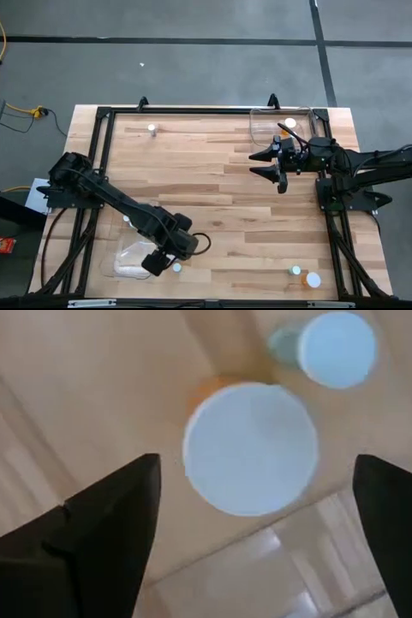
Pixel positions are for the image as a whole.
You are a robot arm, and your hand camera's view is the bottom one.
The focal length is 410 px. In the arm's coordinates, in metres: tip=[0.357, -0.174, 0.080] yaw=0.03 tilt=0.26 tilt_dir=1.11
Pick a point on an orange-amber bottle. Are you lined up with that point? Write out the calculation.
Orange-amber bottle: pixel (248, 448)
Where the gripper would land: (250, 452)
Gap right in the picture ≈ 0.000 m
Gap up in the picture ≈ 0.001 m
Picture right, in the arm's axes = (cos(yaw), sin(yaw)) = (cos(0.03), sin(0.03)) = (1.000, 0.030)
Picture up, in the arm's axes = (-sin(yaw), cos(yaw)) = (-0.030, 1.000)
Move = gap right × picture right + gap up × picture up = 0.000 × (1.000, 0.030) + 0.001 × (-0.030, 1.000) = (0.000, 0.001) m
New position = tip + move = (0.357, -0.174) + (0.000, 0.001) = (0.357, -0.173) m
Distance to move = √(0.000² + 0.001²) = 0.001 m
Lined up (within 0.02 m)? 0.001 < 0.02, so yes
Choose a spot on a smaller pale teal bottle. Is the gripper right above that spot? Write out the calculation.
Smaller pale teal bottle: pixel (334, 349)
Where the gripper would land: (250, 452)
Gap right in the picture ≈ 0.030 m
Gap up in the picture ≈ 0.033 m
Picture right, in the arm's axes = (cos(yaw), sin(yaw)) = (cos(0.03), sin(0.03)) = (1.000, 0.030)
Picture up, in the arm's axes = (-sin(yaw), cos(yaw)) = (-0.030, 1.000)
Move = gap right × picture right + gap up × picture up = 0.030 × (1.000, 0.030) + 0.033 × (-0.030, 1.000) = (0.029, 0.034) m
New position = tip + move = (0.357, -0.174) + (0.029, 0.034) = (0.386, -0.140) m
Distance to move = √(0.029² + 0.034²) = 0.045 m
Lined up (within 0.02 m)? 0.045 ≥ 0.02, so no
